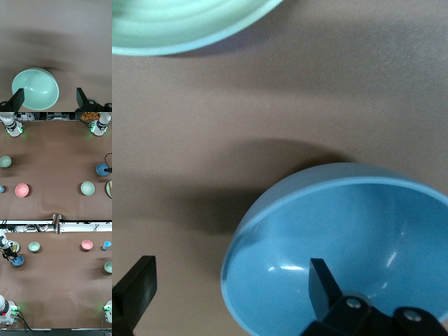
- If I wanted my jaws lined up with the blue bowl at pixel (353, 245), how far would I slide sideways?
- 3.3 in to the right.
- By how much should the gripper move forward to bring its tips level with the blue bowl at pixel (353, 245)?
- 1.1 in.
